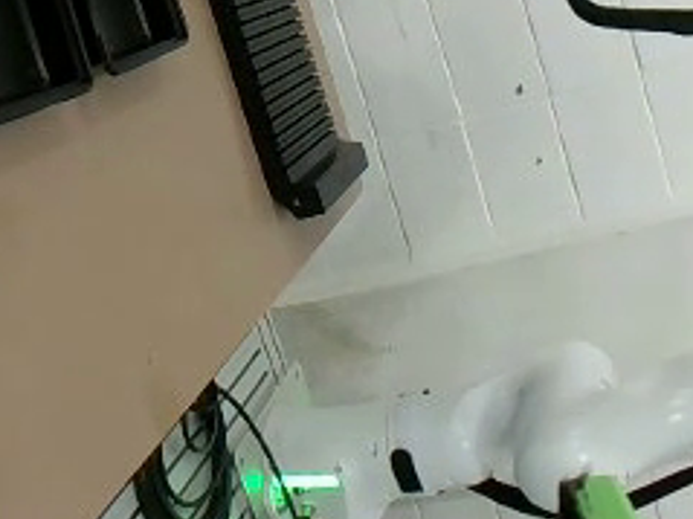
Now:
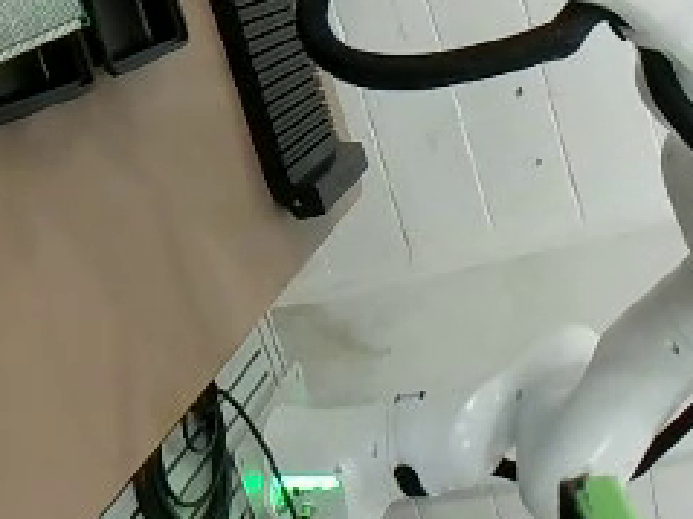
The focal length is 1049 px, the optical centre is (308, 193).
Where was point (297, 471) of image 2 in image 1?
[297, 470]
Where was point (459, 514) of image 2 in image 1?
[459, 513]
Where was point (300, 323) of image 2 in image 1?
[299, 322]
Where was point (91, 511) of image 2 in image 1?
[91, 511]
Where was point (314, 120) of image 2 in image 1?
[314, 119]
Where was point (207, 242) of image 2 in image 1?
[206, 241]
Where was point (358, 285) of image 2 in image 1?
[357, 283]
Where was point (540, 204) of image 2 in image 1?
[540, 203]
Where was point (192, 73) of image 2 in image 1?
[191, 72]
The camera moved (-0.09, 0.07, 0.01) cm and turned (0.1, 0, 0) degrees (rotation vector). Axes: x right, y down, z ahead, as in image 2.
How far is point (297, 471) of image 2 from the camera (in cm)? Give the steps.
Match in image 1: (297, 470)
Lens distortion: small
Without the rotation = (297, 470) rotated by (-0.1, 0, 0) degrees = (297, 472)
Disparity in y = 472 - 471 = 1 px, too small to triangulate
Depth ≈ 111.4 cm
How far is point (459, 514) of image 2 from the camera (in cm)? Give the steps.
Match in image 1: (459, 513)
Lens distortion: too large to triangulate
Depth ≈ 236.5 cm
